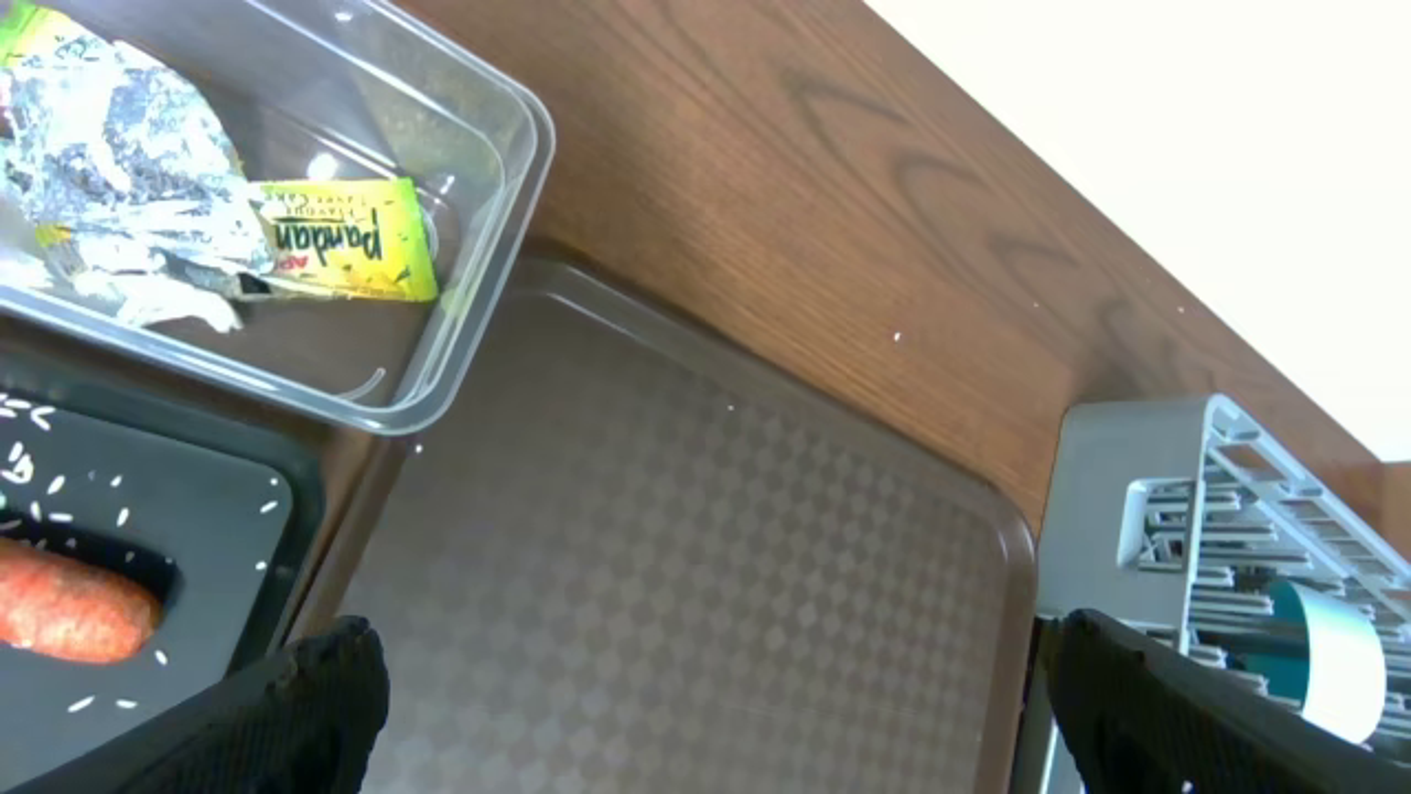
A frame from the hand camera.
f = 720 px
Question: Does the yellow-green wrapper at 342,234 measure less than 100 mm from side to side? (Y/N)
Answer: Y

Question: Could you work out the distance between the yellow-green wrapper at 342,234 and the crumpled napkin at 111,153?
Answer: roughly 78 mm

Question: Estimate depth: the crumpled napkin at 111,153.
Answer: roughly 238 mm

